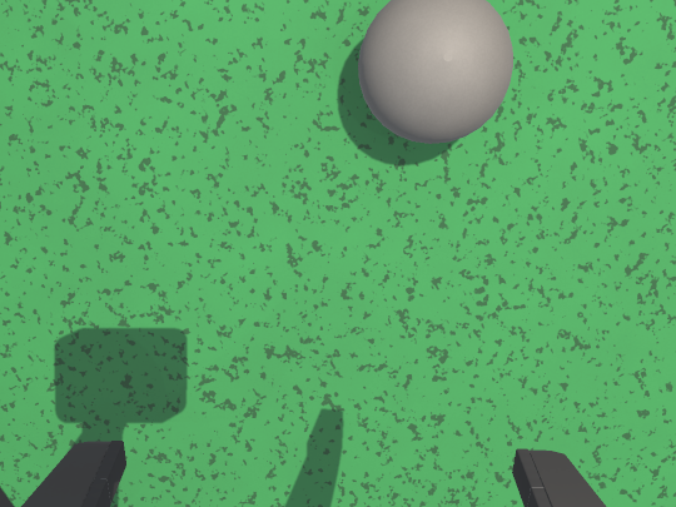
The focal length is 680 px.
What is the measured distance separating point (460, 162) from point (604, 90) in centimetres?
6.6

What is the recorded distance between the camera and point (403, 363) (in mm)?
304

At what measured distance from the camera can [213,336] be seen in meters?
0.300

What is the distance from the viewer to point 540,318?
11.89 inches

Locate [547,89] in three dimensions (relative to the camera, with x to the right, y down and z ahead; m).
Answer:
(0.087, -0.068, 0.286)

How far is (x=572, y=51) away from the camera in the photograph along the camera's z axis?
0.284m

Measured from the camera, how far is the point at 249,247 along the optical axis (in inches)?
11.57

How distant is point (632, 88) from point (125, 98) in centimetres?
21.1

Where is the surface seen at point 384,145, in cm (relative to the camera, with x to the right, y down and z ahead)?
(2.0, -4.5, 28.8)

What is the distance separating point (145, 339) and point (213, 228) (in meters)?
0.059

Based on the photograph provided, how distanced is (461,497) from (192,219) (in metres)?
0.178

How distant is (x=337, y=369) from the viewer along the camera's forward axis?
0.996 feet

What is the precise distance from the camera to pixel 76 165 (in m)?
0.287

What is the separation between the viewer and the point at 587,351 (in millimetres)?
305

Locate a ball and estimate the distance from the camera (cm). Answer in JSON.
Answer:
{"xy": [436, 63], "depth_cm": 22.8}
